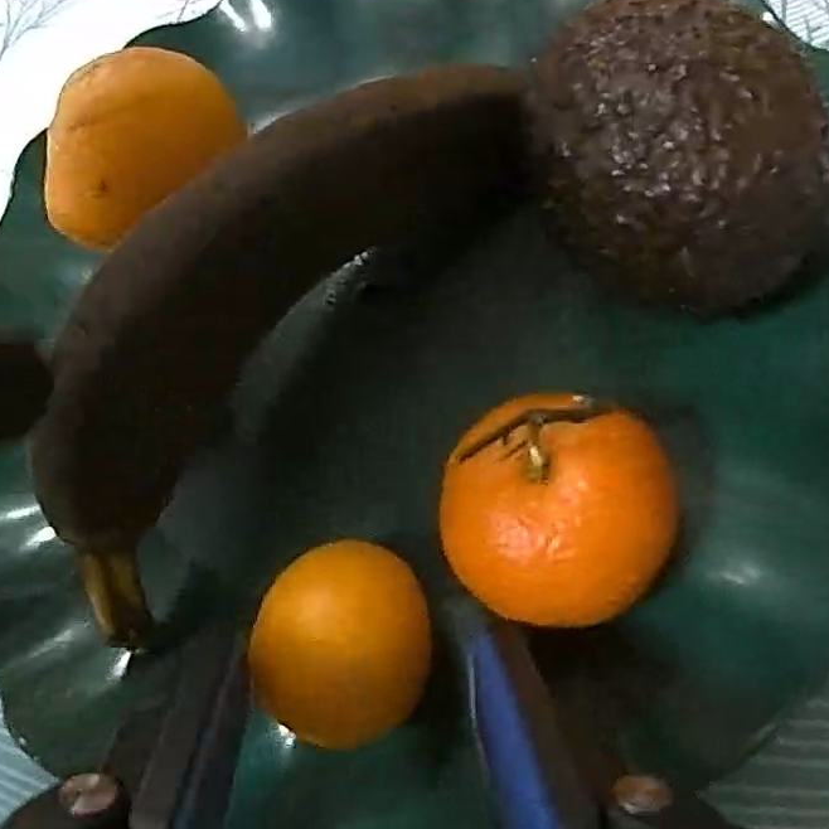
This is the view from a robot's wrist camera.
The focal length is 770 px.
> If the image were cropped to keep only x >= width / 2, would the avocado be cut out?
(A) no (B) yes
A
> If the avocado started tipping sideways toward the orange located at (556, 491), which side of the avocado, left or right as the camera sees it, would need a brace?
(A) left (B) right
A
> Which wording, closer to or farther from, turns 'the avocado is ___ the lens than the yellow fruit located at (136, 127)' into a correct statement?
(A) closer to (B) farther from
A
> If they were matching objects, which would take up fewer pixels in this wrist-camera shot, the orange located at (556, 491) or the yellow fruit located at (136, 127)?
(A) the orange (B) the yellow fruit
B
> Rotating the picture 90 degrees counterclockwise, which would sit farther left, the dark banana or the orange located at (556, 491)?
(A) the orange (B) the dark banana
B
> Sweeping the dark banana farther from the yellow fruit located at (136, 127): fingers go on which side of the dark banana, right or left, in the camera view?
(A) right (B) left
B
